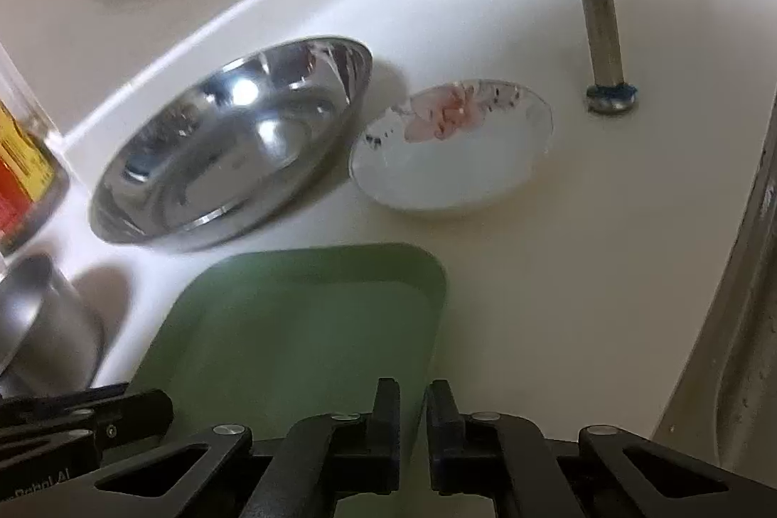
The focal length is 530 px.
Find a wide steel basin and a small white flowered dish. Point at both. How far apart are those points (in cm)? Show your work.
Wide steel basin: at (234, 136), depth ≈ 36.0 cm
Small white flowered dish: at (451, 140), depth ≈ 28.2 cm
Offset across the image ≈ 15.0 cm
Depth offset = 36.0 - 28.2 = 7.8 cm
Straight-line distance = √(offset across the image² + depth offset²) = √(15.0² + 7.8²) = 16.9 cm
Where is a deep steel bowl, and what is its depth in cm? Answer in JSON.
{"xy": [20, 342], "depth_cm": 20.8}
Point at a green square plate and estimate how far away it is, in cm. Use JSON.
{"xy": [298, 335], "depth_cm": 20.3}
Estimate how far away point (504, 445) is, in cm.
8.6
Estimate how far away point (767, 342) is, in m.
0.333
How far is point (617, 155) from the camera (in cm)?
24.3
